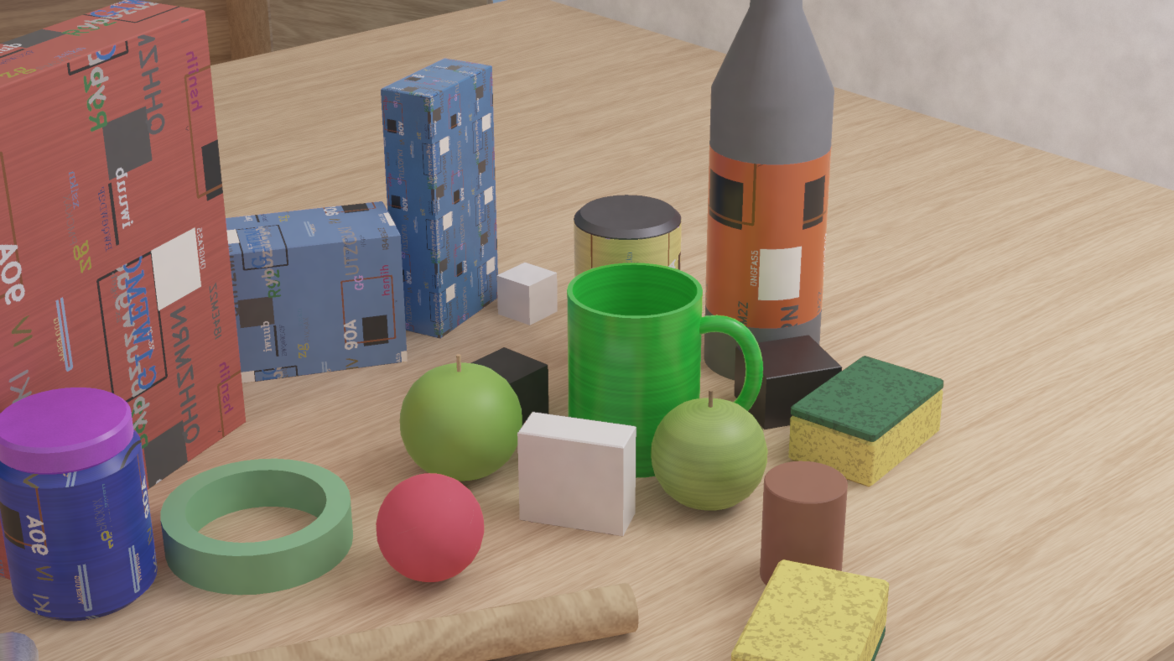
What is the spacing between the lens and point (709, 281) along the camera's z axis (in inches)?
44.59

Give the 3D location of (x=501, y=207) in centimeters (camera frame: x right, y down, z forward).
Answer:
(-6.9, -9.9, 141.6)

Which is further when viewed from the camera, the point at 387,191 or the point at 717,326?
the point at 387,191

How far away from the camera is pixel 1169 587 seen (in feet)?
3.022

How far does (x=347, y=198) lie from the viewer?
1.436 meters

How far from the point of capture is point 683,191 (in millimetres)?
1446

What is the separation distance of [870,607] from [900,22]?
88.4cm

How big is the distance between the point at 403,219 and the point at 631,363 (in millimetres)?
248

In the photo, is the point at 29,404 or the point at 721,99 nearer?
the point at 29,404

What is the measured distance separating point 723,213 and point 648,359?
14.6 cm

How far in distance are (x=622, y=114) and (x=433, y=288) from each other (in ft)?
1.629

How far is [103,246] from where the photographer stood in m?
0.941

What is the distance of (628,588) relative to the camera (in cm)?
87.7

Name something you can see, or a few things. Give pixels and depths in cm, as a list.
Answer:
- sponge (866, 418): 101.4 cm
- box (577, 473): 95.9 cm

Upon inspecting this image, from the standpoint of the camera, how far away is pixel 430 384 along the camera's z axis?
39.37 inches

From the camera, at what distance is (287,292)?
111.9cm

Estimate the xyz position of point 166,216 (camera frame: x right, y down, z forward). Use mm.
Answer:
(-235, -64, 982)
